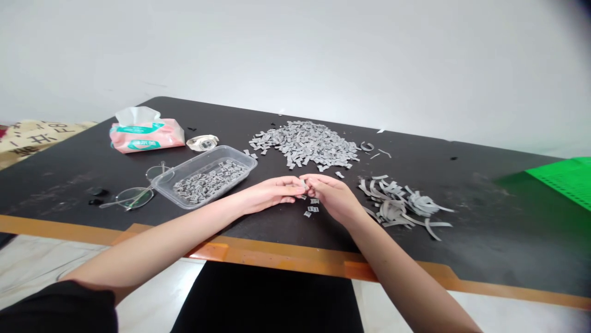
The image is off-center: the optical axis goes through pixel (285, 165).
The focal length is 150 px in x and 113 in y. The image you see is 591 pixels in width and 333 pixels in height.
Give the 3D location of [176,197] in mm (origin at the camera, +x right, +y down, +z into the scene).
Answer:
(-189, 73, 252)

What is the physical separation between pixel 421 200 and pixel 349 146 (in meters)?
0.261

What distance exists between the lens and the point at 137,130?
0.342 metres

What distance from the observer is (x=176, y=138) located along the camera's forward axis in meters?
0.377

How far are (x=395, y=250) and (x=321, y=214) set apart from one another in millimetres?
131

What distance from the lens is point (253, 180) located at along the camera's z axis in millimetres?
353

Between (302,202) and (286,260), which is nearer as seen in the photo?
(286,260)

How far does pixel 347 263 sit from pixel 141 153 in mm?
567

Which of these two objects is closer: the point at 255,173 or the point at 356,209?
the point at 356,209

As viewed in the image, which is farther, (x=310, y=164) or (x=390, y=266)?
(x=310, y=164)

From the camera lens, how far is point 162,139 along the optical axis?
362 millimetres

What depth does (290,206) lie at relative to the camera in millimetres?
314

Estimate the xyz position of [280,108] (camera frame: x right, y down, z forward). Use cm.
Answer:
(-2.2, -30.6, 57.8)

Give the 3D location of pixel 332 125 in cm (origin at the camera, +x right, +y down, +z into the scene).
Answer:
(18.2, -21.1, 56.7)

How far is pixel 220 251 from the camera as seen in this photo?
244 millimetres

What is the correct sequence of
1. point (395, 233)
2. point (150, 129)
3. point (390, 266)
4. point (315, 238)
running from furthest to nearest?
point (150, 129), point (395, 233), point (315, 238), point (390, 266)

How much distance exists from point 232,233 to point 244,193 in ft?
0.372

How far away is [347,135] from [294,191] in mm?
414

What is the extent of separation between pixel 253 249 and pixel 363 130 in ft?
2.015

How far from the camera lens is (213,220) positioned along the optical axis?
0.732ft

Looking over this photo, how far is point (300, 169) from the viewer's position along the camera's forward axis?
1.291ft

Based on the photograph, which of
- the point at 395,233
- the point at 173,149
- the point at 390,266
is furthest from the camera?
the point at 173,149

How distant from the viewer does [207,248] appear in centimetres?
24.6
